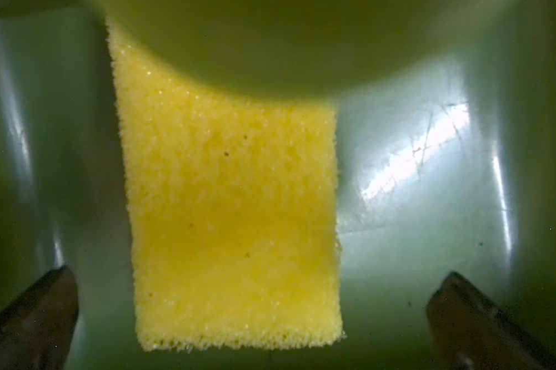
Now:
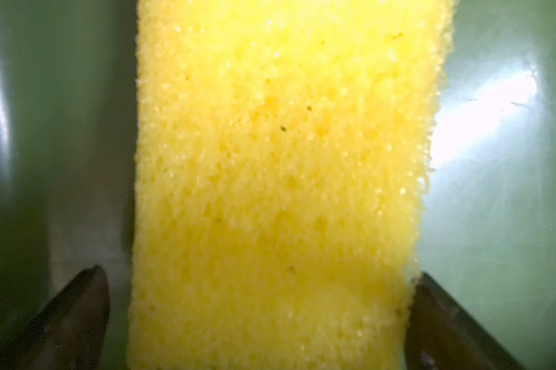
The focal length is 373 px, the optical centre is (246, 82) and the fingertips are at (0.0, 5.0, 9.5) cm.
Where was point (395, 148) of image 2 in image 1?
[309, 158]
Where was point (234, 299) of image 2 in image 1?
[209, 281]
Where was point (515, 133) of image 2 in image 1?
[421, 133]
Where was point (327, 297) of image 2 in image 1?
[277, 272]
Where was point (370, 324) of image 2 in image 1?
[313, 287]
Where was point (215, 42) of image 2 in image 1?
[170, 99]
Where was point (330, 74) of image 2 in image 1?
[254, 111]
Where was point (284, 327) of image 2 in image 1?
[249, 298]
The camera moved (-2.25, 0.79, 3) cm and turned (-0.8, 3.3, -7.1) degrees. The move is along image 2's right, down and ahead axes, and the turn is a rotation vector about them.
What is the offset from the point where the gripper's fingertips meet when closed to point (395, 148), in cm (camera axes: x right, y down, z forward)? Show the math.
Match in image 1: (309, 158)
Lens distortion: small
Without the rotation = (309, 158) rotated by (0.8, -3.3, 7.1) degrees = (278, 158)
Parallax in x = 278 - 395 = -117 px
Pixels from centre = 278 - 246 = 32 px
Depth = (focal length · move right - pixels from centre · move ahead) / parallax = (373 · (-2.25) - 32 · 3) / (-117) = (-839.25 - 96) / (-117) = -935.25 / (-117) = 8.0 cm
Right of the camera = (x - centre x) · depth / focal length = (395 - 246) · 8.0 / 373 = 3.2 cm
Down from the camera = (y - centre y) · depth / focal length = (148 - 82) · 8.0 / 373 = 1.4 cm
Offset = (right, down, depth) - fingertips = (3.2, 1.4, 8.0) - (0.0, 5.0, 9.5) = (3.2, -3.6, -1.5) cm
Between the fingers? no
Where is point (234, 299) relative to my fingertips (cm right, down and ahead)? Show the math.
Match in image 1: (209, 281)
Lens distortion: small
Without the rotation = (209, 281) rotated by (0.8, -3.3, 7.1) degrees = (163, 269)
Parallax in x = 163 - 234 = -71 px
Pixels from centre = 163 - 246 = -83 px
Depth = (focal length · move right - pixels from centre · move ahead) / parallax = (373 · (-2.25) - (-83) · 3) / (-71) = (-839.25 - (-249)) / (-71) = -590.25 / (-71) = 8.3 cm
Right of the camera ≈ -0.3 cm
Down from the camera ≈ 4.5 cm
Offset = (right, down, depth) - fingertips = (-0.3, 4.5, 8.3) - (0.0, 5.0, 9.5) = (-0.3, -0.5, -1.2) cm
Between the fingers? yes
